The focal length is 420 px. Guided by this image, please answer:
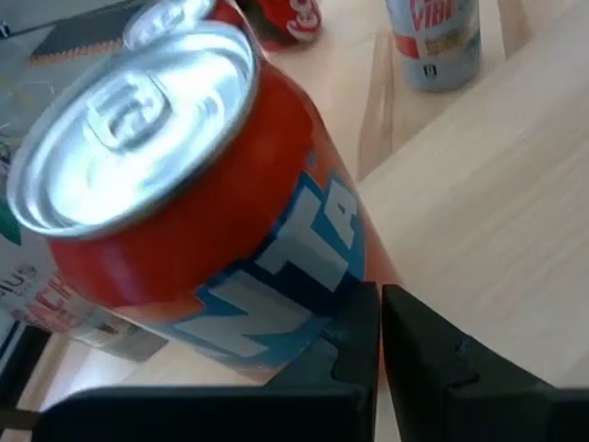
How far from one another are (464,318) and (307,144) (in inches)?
4.24

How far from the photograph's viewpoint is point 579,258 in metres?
0.148

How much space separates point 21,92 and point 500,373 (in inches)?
134.31

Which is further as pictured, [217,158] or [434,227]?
[434,227]

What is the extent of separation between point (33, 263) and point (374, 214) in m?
0.152

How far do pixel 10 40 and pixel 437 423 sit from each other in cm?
432.9

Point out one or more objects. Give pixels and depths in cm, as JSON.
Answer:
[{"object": "orange can", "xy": [191, 200], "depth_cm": 7.3}]

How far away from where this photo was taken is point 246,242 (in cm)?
7.8

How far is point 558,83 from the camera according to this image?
195 mm

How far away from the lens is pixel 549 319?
0.463ft

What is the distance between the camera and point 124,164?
77 millimetres

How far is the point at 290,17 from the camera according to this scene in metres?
0.355

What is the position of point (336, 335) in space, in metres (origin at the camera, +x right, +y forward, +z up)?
(0.008, 0.074, -0.020)

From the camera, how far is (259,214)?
0.253ft

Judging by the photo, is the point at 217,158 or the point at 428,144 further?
the point at 428,144

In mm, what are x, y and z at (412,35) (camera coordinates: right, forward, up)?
(74, 253, 116)

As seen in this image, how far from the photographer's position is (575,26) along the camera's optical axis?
0.212 meters

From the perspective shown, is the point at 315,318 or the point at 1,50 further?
the point at 1,50
